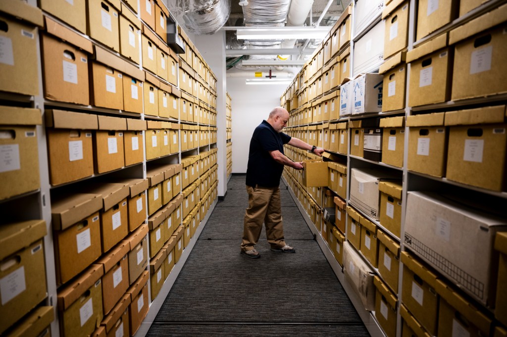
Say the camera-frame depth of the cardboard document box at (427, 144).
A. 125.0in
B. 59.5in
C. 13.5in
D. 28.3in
B
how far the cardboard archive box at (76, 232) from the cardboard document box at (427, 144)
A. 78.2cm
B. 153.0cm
B
